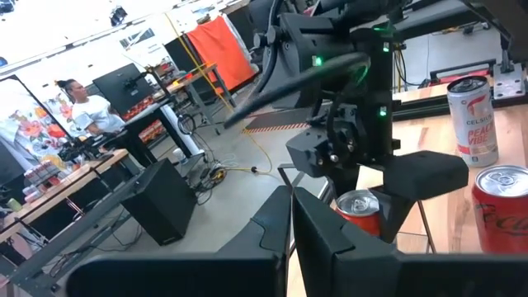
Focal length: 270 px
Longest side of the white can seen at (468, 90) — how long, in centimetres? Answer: about 16.0 centimetres
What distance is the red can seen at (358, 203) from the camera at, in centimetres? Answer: about 29.8 centimetres
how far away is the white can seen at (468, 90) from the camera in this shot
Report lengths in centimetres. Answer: about 42.3 centimetres
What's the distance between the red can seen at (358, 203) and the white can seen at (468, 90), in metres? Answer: about 0.297 metres
